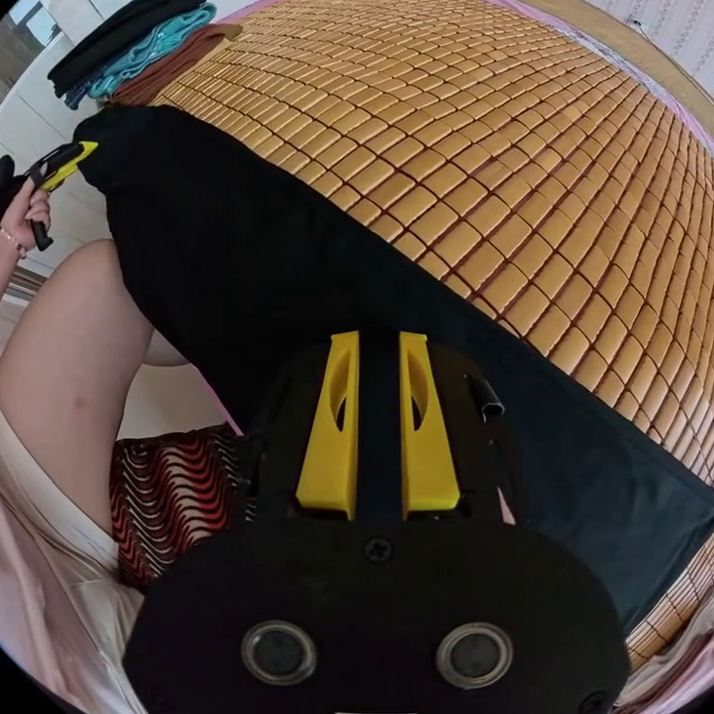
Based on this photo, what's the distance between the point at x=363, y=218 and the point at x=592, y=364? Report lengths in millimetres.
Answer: Around 247 millimeters
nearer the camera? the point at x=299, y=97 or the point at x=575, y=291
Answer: The point at x=575, y=291
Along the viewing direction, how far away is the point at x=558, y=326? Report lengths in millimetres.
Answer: Around 195 millimeters
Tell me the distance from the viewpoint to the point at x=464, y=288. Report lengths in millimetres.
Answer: Around 212 millimeters
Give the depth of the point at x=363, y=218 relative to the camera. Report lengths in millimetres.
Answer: Around 233 millimeters
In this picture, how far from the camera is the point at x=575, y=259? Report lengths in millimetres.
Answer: Around 197 millimeters
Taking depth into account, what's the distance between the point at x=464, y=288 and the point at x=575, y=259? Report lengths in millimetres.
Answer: Around 121 millimeters
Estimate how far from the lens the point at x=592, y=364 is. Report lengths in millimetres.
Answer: Around 185 millimeters
